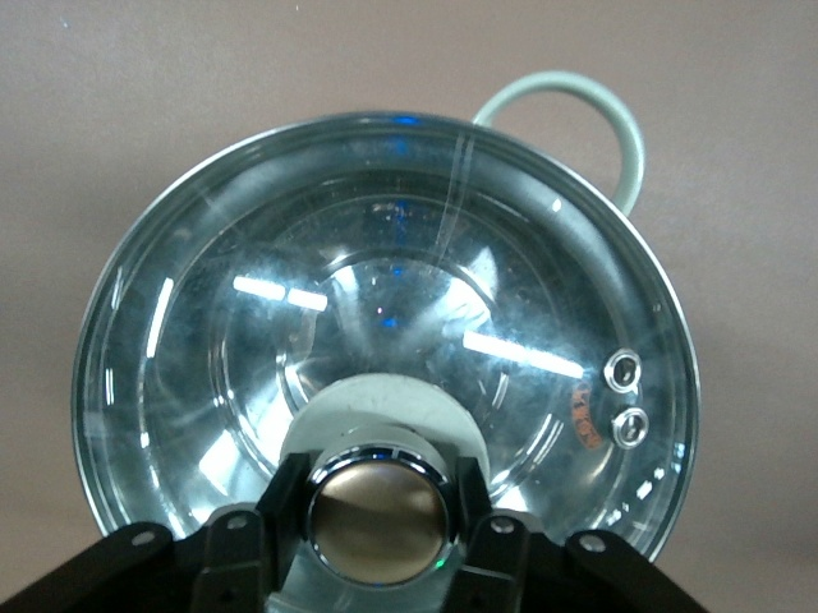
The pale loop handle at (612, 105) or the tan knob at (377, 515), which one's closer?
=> The tan knob.
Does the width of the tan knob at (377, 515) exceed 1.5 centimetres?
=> Yes.
